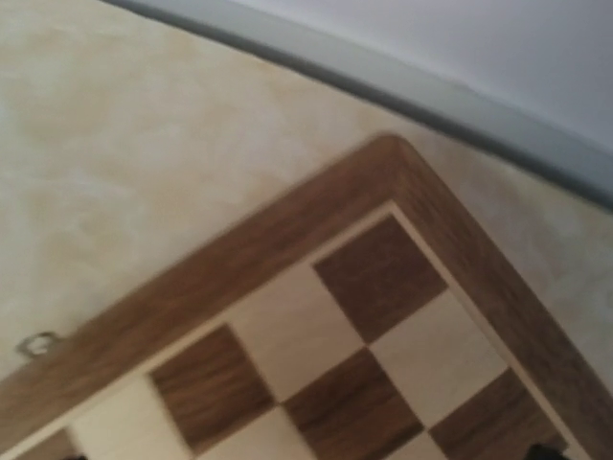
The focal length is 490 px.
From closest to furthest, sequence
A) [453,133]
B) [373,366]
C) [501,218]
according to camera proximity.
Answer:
[373,366]
[501,218]
[453,133]

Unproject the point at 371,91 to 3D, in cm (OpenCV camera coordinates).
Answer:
(3.0, -6.0, 20.6)

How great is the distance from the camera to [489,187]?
18.0 cm

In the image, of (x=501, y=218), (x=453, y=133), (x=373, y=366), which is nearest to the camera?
(x=373, y=366)

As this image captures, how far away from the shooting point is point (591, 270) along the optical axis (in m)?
0.17

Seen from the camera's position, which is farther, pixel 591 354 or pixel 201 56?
pixel 201 56

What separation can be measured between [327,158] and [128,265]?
8.7 cm

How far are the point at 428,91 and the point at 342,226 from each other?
0.09m

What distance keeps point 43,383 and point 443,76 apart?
200mm

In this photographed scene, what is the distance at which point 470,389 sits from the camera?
0.13 metres

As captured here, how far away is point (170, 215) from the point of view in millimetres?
187

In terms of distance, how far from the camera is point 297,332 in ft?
0.46

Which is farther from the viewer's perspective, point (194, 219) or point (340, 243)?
point (194, 219)

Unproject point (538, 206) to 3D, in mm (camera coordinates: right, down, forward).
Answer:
(90, -9, 176)

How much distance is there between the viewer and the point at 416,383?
13.3 centimetres

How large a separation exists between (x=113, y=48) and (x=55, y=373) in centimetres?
15.4

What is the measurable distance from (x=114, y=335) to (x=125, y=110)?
107mm

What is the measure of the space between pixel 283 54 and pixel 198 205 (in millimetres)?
83

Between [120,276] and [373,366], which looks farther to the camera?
[120,276]

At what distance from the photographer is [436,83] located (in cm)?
20.8

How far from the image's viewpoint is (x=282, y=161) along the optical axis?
7.50 inches

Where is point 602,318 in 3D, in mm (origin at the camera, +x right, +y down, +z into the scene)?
(109, 32, 159)

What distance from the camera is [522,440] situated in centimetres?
12.4
